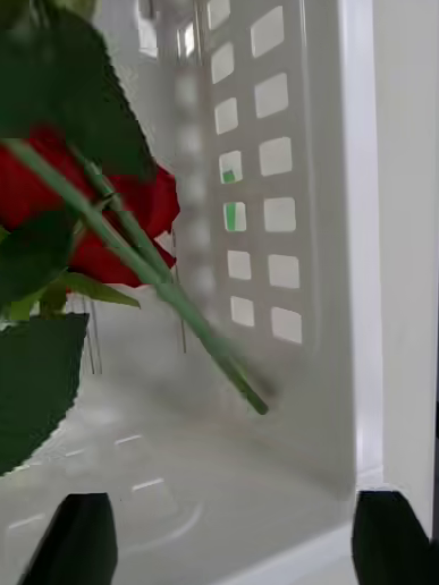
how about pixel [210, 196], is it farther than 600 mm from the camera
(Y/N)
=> N
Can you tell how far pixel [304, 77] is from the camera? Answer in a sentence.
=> I'd say 165 mm.
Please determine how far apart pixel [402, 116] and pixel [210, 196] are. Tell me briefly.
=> About 162 mm apart.
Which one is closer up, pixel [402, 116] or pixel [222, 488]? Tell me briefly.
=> Closer: pixel [222, 488]
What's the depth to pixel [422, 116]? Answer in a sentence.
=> It's 309 mm away.
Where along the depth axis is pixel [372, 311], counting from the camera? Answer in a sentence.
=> Its depth is about 169 mm.
